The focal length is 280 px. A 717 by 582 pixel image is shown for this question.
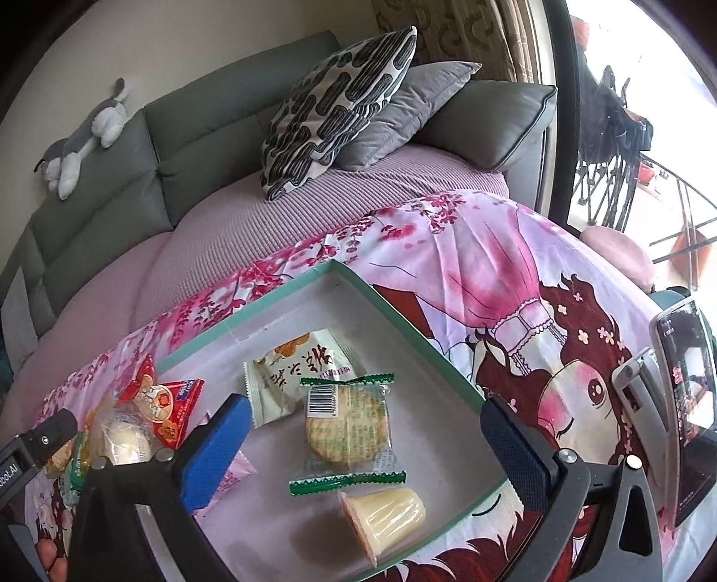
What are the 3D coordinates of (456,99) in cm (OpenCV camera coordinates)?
(19.6, -45.8, 42.6)

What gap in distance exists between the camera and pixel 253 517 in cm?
13.7

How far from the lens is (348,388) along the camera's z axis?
16.5 cm

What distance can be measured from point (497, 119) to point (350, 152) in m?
0.300

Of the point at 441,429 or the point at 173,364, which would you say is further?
the point at 173,364

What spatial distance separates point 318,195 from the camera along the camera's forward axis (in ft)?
1.388

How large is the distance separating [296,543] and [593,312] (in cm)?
29.0

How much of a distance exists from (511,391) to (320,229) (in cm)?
31.4

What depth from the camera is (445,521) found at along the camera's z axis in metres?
0.118

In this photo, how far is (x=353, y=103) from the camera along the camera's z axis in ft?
1.180

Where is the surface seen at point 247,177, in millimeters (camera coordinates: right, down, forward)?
(-343, -407, 687)

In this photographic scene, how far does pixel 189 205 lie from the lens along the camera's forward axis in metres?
0.714

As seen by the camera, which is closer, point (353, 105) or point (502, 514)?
point (502, 514)

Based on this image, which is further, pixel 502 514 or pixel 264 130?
pixel 264 130

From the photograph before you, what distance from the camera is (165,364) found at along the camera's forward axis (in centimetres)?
22.1

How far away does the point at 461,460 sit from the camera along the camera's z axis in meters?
0.139

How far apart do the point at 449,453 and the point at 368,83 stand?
501mm
